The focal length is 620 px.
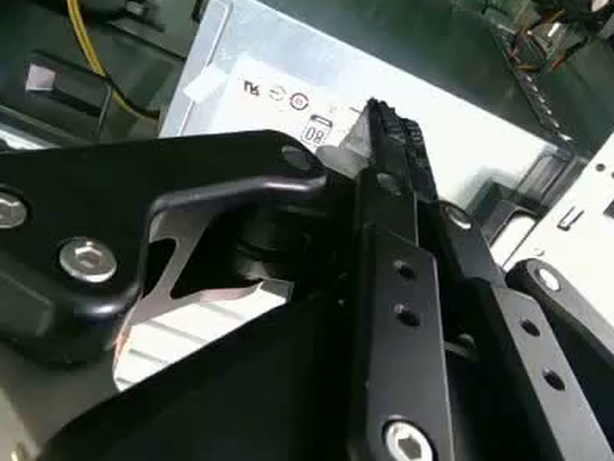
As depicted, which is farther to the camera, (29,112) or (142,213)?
(29,112)

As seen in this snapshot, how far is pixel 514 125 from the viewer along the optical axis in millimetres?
217

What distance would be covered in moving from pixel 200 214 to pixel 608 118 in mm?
196

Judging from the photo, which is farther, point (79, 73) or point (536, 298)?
point (79, 73)

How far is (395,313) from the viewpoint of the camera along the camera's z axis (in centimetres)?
8.5

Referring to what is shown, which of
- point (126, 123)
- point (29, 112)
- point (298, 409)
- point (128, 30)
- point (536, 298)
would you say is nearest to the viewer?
point (298, 409)

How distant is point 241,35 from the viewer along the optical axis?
8.10 inches

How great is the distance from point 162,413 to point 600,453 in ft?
0.166

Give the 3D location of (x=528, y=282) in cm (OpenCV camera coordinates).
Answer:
(4.0, 0.9, 11.3)

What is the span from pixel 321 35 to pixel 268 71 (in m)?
0.023

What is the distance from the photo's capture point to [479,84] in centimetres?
23.5

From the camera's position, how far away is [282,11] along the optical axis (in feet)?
0.661

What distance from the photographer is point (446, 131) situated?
22.0 cm

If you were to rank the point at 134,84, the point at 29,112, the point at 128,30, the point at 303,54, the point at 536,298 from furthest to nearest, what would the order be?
1. the point at 128,30
2. the point at 134,84
3. the point at 29,112
4. the point at 303,54
5. the point at 536,298

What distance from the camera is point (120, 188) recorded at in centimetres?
8.9

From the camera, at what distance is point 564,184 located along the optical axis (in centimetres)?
22.4

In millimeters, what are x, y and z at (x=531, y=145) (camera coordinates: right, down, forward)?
(81, -31, 220)

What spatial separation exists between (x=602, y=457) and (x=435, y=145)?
162 mm

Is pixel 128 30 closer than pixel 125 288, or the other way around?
pixel 125 288

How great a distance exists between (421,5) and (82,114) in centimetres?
17.0

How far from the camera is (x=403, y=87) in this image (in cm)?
21.2

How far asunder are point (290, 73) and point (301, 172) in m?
0.108

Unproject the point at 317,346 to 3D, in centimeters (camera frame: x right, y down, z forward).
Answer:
(0.1, 1.5, 8.4)
